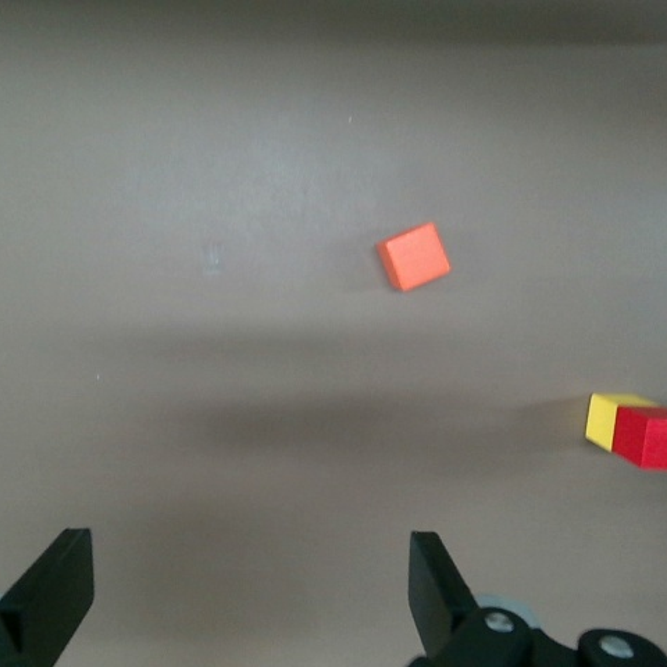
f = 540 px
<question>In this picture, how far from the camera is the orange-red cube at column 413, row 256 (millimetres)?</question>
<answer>504 mm.</answer>
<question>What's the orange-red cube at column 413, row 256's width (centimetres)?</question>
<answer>Looks like 5.8 cm.</answer>
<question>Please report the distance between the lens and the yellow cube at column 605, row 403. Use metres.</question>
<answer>That's 0.559 m.</answer>
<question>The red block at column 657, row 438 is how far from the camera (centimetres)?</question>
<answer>Around 49.3 cm.</answer>
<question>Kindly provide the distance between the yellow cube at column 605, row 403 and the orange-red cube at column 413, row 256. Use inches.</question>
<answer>About 10.4 in, straight-line.</answer>
